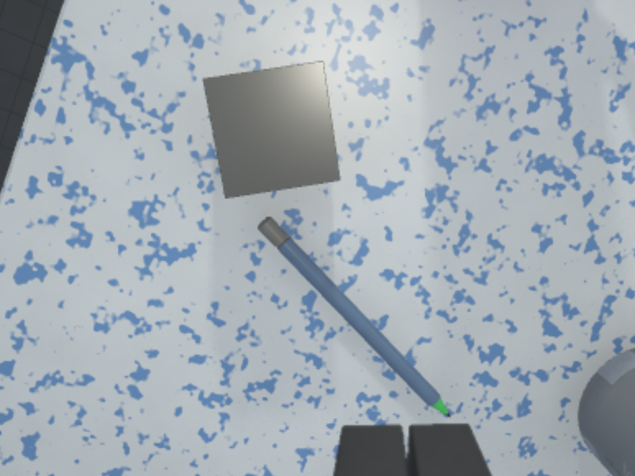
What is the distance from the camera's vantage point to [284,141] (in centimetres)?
23.7

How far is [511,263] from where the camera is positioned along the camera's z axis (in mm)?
296

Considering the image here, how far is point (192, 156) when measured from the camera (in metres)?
0.28

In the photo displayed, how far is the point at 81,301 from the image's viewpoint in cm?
28.9

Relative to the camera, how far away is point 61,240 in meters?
0.28

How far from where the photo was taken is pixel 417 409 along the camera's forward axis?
308mm

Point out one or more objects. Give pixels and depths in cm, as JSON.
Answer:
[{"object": "pen", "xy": [351, 314], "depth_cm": 28.9}, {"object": "block", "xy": [273, 128], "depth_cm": 23.6}]

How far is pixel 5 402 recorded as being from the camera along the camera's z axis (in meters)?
0.30

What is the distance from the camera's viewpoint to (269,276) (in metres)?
0.29
